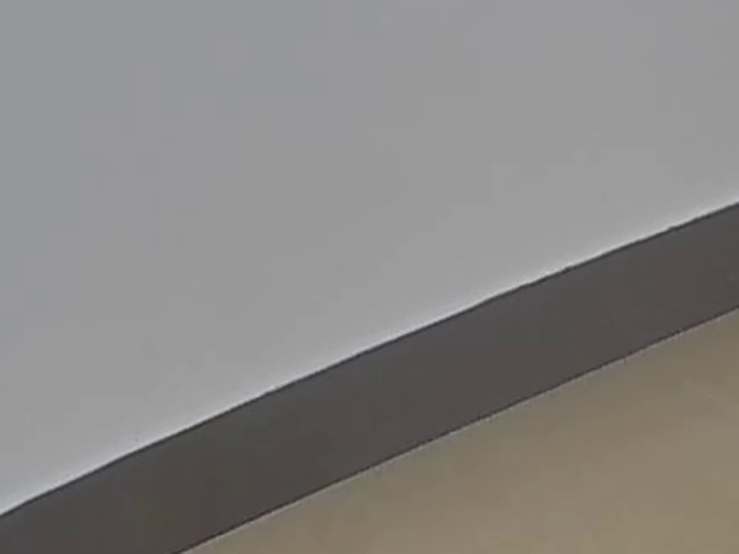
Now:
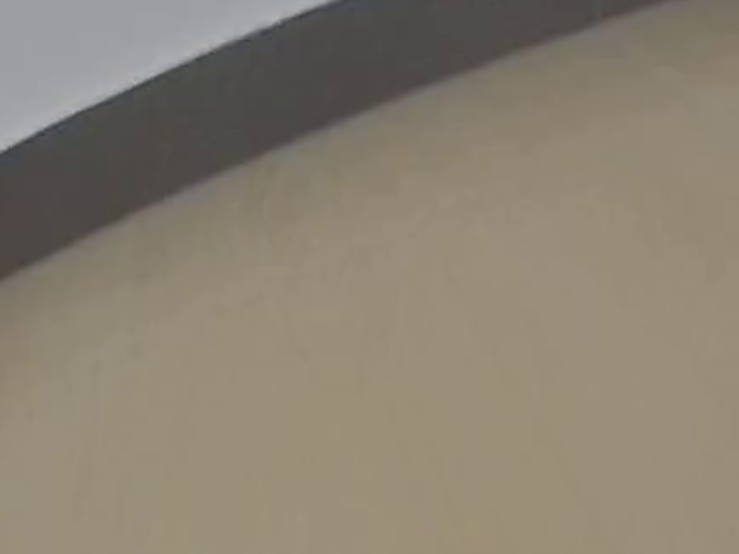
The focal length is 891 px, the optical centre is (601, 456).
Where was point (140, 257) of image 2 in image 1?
out of view
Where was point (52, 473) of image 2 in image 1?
out of view
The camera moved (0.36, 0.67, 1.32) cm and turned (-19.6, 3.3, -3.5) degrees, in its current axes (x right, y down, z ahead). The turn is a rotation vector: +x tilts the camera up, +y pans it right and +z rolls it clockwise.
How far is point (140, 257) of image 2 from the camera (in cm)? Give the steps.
Same point in image 1: out of view, so can't triangulate
Depth by eye ≈ 59.4 cm
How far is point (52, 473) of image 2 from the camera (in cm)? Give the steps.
Same point in image 1: out of view, so can't triangulate
Depth by eye ≈ 44.7 cm
